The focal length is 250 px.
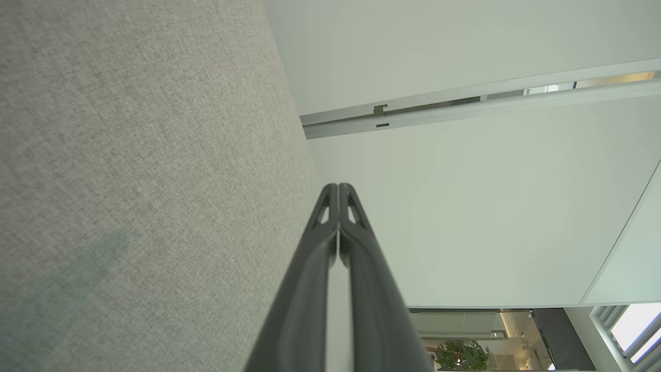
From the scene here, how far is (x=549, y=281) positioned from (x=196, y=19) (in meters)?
1.332

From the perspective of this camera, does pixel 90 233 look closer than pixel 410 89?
Yes

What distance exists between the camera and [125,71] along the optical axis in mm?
135

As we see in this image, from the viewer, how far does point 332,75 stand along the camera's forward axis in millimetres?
639

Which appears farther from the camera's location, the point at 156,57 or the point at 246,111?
the point at 246,111

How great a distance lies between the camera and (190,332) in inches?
6.32

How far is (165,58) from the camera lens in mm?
162

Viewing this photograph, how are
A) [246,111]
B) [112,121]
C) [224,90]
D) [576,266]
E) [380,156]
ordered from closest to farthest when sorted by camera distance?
1. [112,121]
2. [224,90]
3. [246,111]
4. [380,156]
5. [576,266]

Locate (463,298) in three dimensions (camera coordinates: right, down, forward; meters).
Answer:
(0.584, 0.548, 1.097)

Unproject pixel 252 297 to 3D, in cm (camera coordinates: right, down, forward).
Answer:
(-7.2, 11.0, 22.4)

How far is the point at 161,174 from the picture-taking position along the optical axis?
152mm

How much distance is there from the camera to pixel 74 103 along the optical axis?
0.366 ft

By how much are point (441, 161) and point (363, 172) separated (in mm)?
231

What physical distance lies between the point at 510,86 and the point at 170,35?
69.1cm

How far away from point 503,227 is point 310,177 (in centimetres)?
76.2

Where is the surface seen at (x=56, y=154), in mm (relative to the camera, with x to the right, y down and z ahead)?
(-122, -9, 104)

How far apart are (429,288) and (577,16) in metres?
1.023

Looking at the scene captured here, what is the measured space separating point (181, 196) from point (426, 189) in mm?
743

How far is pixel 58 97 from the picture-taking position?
0.106 m

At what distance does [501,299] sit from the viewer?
3.465ft

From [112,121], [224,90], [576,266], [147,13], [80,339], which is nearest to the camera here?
[80,339]

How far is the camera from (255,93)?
268mm

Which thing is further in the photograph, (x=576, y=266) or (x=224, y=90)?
(x=576, y=266)
